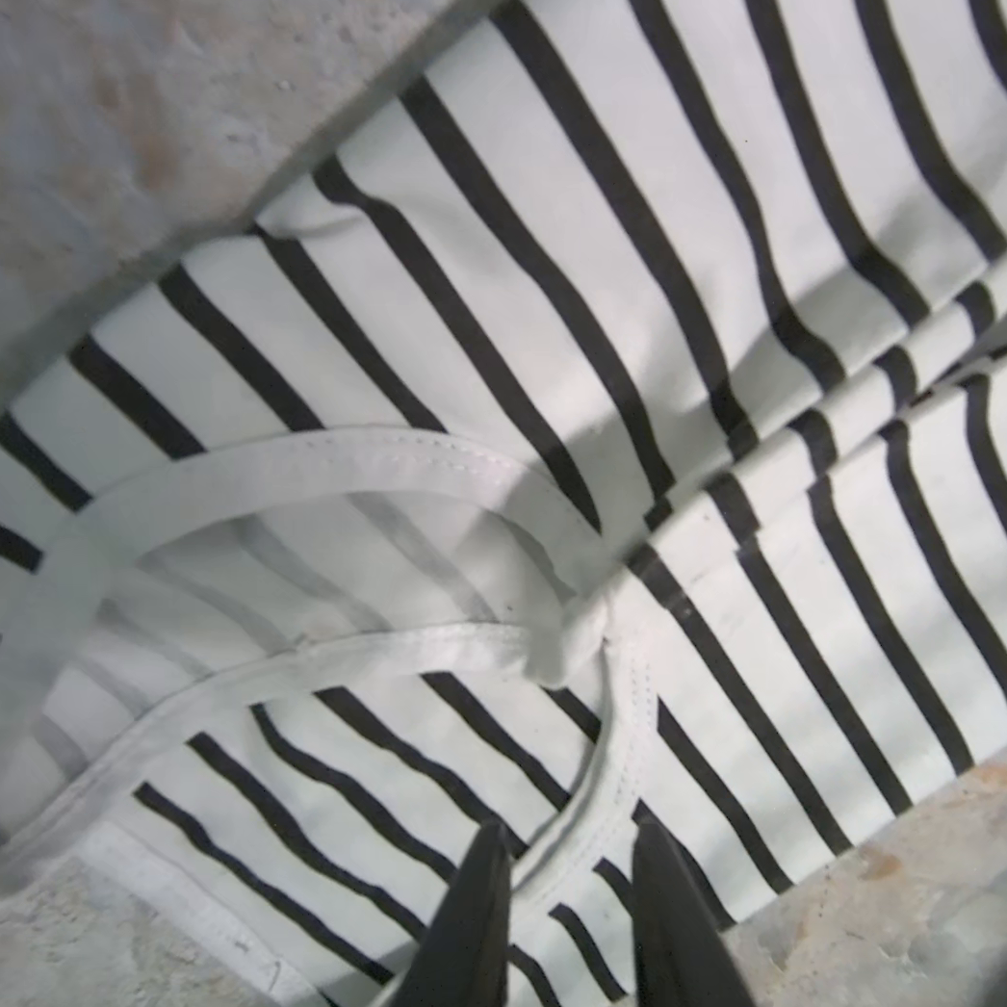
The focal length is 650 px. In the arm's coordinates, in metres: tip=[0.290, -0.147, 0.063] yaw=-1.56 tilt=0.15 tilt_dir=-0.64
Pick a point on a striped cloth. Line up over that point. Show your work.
Striped cloth: at (898, 280)
Where the gripper would land: (539, 624)
Offset right in the image ~ 0.073 m
Offset up in the image ~ 0.071 m
Image right, in the arm's axes = (cos(yaw), sin(yaw)) = (cos(-1.56), sin(-1.56)) = (0.011, -1.000)
Image up, in the arm's axes = (-sin(yaw), cos(yaw)) = (1.000, 0.011)
Move = offset right * image right + offset up * image up = 0.073 * (0.011, -1.000) + 0.071 * (1.000, 0.011) = (0.072, -0.072) m
New position = tip + move = (0.290, -0.147) + (0.072, -0.072) = (0.362, -0.219) m
Length of the move = sqrt(0.072**2 + (-0.072)**2) = 0.102 m
Lined up to begin with (within 0.02 m)? 0.102 >= 0.02, so no
